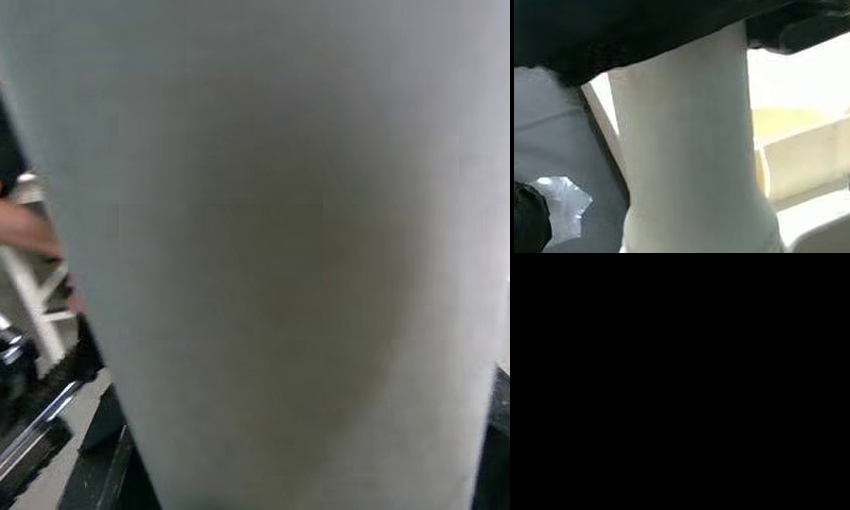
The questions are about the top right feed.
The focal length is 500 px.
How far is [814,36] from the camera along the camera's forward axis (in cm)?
12.2

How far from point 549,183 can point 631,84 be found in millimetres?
177

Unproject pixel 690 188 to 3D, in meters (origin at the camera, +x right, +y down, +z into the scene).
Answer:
(0.002, 0.017, 0.137)

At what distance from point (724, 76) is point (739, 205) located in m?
0.042

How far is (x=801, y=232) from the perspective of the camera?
160 millimetres

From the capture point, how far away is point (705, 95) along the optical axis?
0.399 feet

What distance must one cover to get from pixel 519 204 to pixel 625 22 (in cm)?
3.8

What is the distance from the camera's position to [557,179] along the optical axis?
28.5 centimetres

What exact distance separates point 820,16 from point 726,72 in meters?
0.025

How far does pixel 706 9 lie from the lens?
8.5cm

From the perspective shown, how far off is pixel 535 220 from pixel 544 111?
0.896ft

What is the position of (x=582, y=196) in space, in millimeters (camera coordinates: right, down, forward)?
(-54, 38, 268)

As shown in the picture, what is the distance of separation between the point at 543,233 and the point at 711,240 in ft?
0.197

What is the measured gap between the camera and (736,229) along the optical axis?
14.6 centimetres

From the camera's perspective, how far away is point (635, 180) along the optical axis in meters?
0.146

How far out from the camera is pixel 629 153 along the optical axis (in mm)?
141

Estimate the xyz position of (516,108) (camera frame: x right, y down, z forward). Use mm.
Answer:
(-123, -13, 367)

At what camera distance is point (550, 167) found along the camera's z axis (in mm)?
297
